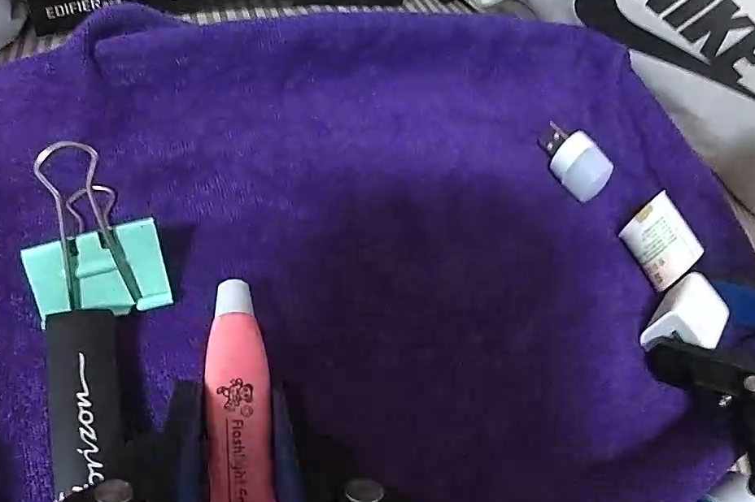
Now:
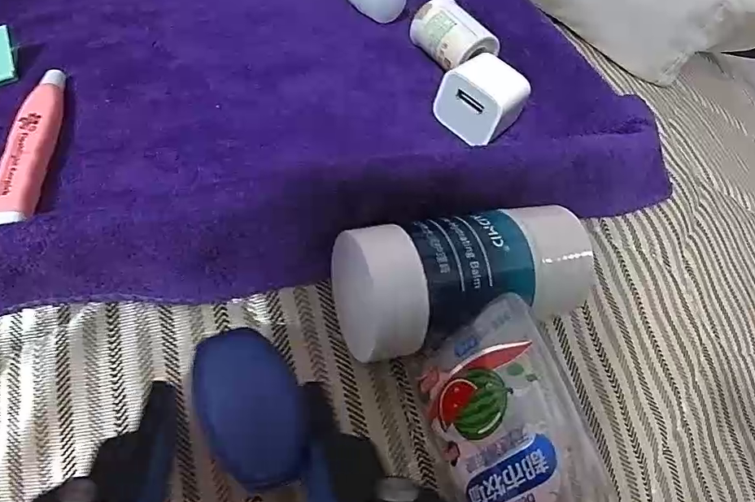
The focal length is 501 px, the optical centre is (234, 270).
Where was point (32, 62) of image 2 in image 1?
[185, 257]
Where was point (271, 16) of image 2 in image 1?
[475, 193]
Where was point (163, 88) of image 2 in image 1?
[388, 333]
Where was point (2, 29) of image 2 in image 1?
[148, 225]
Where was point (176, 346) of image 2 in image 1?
out of view
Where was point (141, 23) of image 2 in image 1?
[324, 199]
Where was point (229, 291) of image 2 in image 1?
out of view
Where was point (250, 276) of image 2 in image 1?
out of view
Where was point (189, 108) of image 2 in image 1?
[427, 371]
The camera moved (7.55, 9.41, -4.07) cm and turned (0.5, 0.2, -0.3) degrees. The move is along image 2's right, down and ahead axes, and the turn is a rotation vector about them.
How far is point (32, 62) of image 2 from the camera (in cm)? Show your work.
Same point in image 1: (185, 257)
Lens distortion: too large to triangulate
Depth by eye ≈ 20.2 cm
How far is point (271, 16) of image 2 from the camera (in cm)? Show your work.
Same point in image 1: (475, 193)
Lens distortion: too large to triangulate
Depth by eye ≈ 21.9 cm
